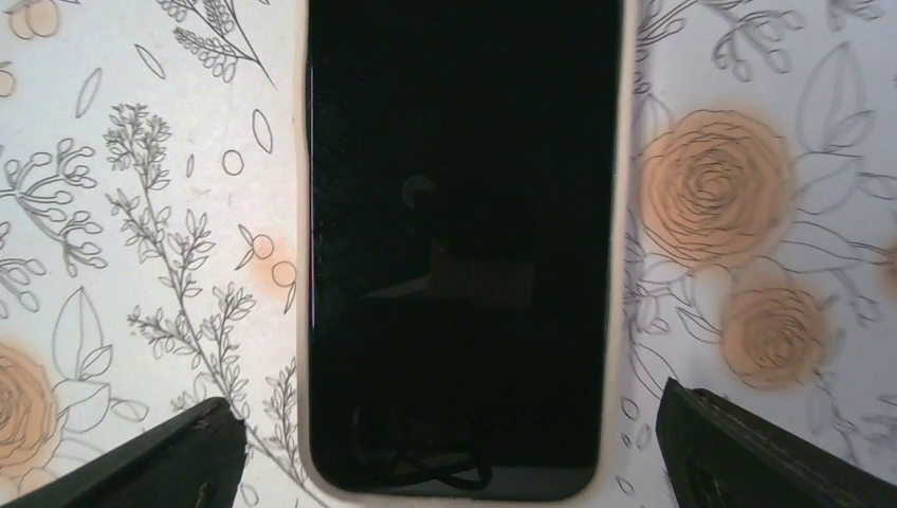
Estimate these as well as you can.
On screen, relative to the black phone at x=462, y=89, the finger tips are lower.
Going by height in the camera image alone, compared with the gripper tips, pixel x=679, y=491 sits lower.
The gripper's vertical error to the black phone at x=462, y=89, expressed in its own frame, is 6 cm up.
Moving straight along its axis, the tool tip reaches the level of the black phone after 4 cm.
